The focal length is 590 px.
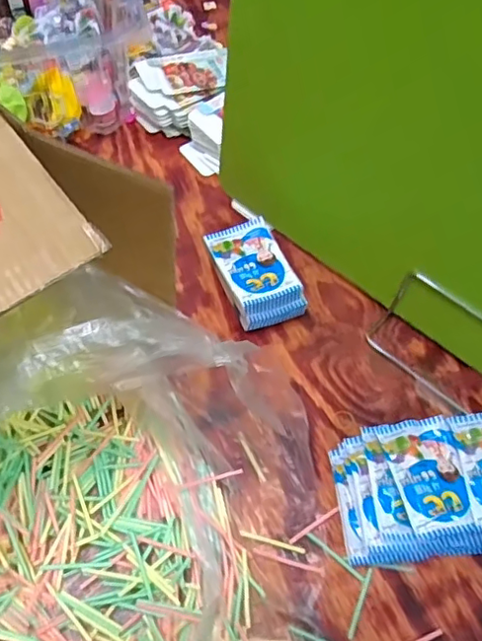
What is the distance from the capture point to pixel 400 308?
2.079 ft

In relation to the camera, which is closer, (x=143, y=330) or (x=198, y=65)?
(x=143, y=330)

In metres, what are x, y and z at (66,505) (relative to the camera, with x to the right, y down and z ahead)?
(-0.157, 0.167, 0.510)

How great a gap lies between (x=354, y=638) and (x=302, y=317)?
12.30 inches

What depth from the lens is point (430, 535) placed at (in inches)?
19.41

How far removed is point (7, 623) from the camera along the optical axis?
1.482ft

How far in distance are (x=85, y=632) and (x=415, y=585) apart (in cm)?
28.0

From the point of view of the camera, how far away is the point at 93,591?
1.574ft

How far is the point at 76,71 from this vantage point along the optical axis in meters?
0.786

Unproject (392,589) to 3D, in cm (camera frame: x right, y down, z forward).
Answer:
(12.8, 23.0, 50.5)

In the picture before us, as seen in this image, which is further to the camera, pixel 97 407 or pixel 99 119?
pixel 99 119

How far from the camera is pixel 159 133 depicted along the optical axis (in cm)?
79.1

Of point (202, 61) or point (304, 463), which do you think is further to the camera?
point (202, 61)

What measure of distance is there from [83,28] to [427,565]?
0.785 metres

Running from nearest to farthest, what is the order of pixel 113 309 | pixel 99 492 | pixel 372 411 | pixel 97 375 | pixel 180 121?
pixel 97 375 < pixel 113 309 < pixel 99 492 < pixel 372 411 < pixel 180 121

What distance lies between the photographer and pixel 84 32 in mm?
815

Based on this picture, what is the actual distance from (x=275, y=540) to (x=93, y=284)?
27.2 centimetres

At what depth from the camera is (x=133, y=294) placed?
1.669 ft

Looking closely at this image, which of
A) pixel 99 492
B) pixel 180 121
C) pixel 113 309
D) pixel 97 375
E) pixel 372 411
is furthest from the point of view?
pixel 180 121

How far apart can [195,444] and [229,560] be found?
0.105m

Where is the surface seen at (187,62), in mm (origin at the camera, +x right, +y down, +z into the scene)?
(-74, -343, 797)

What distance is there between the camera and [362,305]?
2.158 feet

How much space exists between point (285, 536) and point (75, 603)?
0.188 meters
